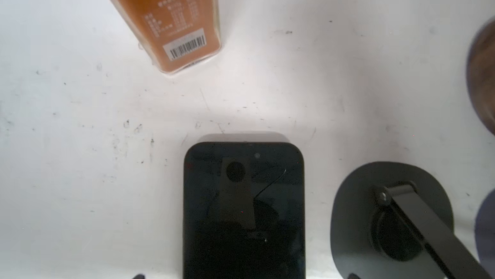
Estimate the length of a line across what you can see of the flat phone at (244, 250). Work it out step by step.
Real size ≈ 7.1 cm
Edge pixels: (183, 250), (304, 250)
Size in pixels = 304 − 183 = 121 px
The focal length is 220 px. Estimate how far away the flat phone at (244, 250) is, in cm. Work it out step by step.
Depth = focal length × real size / size in pixels = 220 × 7.1 / 121 = 12.9 cm
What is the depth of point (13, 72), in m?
0.133
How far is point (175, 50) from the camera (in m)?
0.114
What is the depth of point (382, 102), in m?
0.145
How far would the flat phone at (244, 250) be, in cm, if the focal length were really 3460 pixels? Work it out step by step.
Depth = focal length × real size / size in pixels = 3460 × 7.1 / 121 = 203.0 cm
